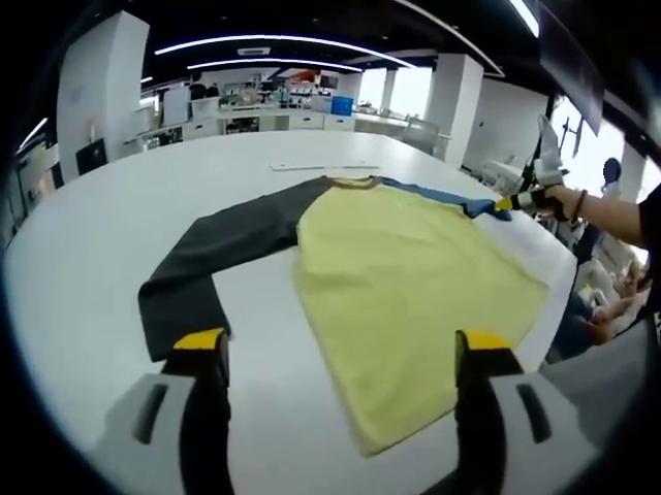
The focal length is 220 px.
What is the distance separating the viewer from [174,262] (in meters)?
0.201

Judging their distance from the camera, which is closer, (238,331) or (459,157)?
(238,331)

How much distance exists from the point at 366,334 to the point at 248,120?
5.341 metres

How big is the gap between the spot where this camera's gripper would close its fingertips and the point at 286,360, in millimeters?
65

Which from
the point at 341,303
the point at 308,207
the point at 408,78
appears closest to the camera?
the point at 341,303

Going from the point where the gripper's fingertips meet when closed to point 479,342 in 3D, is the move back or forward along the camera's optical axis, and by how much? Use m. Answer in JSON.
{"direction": "back", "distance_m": 0.042}

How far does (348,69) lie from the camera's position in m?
5.582

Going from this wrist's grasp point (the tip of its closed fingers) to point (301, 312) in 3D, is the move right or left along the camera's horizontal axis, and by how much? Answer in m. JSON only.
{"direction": "left", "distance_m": 0.033}

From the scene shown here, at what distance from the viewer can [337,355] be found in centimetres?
16.0

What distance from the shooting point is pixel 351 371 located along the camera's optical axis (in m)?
0.149

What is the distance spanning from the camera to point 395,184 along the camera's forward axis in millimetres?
479

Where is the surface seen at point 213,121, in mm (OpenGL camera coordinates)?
(-1285, 1226, -1682)

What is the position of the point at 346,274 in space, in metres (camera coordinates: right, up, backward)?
(0.007, -0.036, -0.235)

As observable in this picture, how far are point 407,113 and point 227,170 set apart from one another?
20.128 ft

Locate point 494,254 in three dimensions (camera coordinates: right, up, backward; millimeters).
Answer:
(265, -21, -307)

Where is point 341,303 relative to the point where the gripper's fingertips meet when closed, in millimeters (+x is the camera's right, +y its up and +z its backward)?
(4, -9, -79)

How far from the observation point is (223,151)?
59.8 cm

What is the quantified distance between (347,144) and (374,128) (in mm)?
2515

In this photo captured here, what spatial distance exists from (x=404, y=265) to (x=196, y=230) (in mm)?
280

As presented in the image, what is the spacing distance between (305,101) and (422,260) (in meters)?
6.142

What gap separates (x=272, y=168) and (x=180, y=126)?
6.653ft

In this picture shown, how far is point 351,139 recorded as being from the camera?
891 mm

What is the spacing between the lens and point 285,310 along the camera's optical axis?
191mm

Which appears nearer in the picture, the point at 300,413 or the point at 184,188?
the point at 300,413

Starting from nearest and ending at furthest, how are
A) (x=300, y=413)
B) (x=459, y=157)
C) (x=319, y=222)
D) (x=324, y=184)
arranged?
(x=300, y=413) < (x=319, y=222) < (x=324, y=184) < (x=459, y=157)

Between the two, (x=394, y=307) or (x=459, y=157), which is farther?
(x=459, y=157)

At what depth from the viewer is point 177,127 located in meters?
1.499
